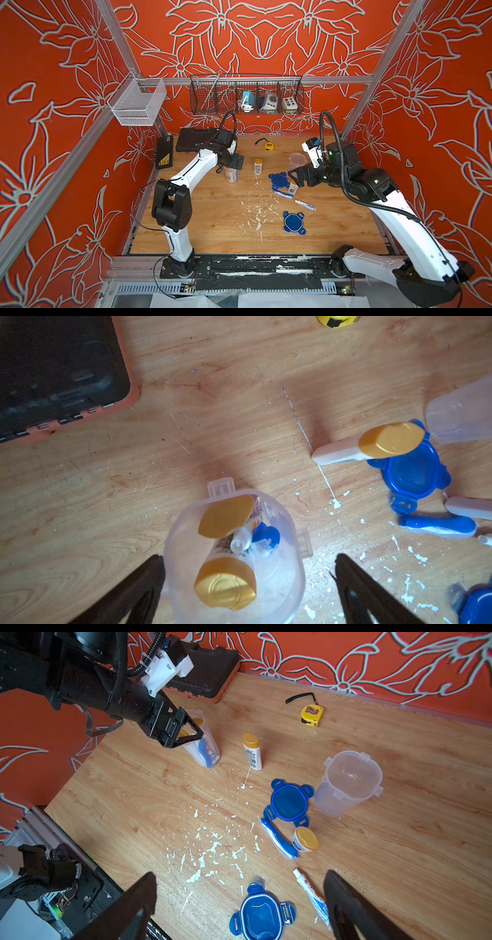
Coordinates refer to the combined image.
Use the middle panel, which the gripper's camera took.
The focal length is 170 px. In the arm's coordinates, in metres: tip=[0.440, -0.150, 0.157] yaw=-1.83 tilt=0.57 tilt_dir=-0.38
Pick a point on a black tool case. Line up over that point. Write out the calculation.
Black tool case: pixel (59, 369)
Spot straight below the gripper: (241, 515)
Offset right in the picture ≈ -0.186 m
Offset up in the picture ≈ 0.149 m
Picture right, in the arm's axes = (cos(yaw), sin(yaw)) = (cos(-1.83), sin(-1.83)) = (-0.256, -0.967)
Picture up, in the arm's axes = (-sin(yaw), cos(yaw)) = (0.967, -0.256)
Move = offset right × picture right + offset up × picture up = -0.186 × (-0.256, -0.967) + 0.149 × (0.967, -0.256) = (0.192, 0.142) m
New position = tip + move = (0.440, -0.150) + (0.192, 0.142) = (0.632, -0.008) m
Distance to move = √(0.192² + 0.142²) = 0.239 m
Lined up before the move (within 0.02 m)? 0.239 ≥ 0.02, so no
